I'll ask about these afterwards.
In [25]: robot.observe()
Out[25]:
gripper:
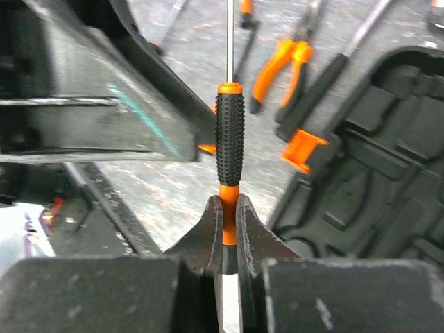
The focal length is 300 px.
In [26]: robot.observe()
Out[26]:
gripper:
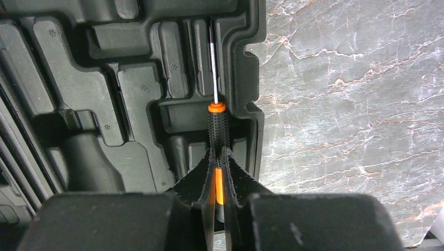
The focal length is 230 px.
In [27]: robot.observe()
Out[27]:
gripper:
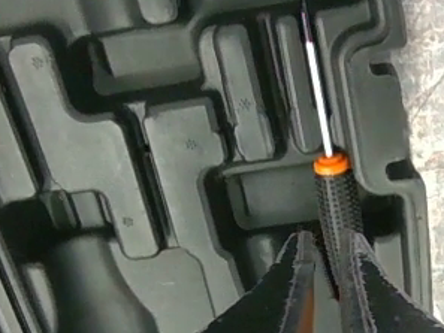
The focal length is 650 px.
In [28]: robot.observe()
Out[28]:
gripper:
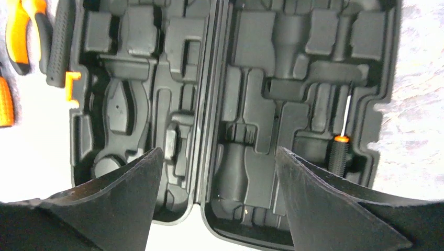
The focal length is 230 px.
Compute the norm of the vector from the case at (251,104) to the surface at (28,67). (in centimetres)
28.4

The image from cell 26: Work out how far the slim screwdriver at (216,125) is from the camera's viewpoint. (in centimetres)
14.0

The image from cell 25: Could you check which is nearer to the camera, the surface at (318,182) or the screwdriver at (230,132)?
screwdriver at (230,132)

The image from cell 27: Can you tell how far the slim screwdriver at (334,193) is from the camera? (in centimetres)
19.9

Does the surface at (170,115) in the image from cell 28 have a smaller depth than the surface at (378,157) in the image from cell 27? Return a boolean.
false

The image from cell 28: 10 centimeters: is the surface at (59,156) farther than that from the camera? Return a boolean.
true

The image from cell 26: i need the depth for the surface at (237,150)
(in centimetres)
15.5

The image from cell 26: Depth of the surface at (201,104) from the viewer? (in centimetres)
15.2

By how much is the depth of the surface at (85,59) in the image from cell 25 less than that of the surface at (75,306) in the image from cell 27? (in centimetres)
12.8

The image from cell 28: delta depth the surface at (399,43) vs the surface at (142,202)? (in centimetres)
9.5

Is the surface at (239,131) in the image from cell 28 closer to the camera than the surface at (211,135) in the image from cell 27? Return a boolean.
false

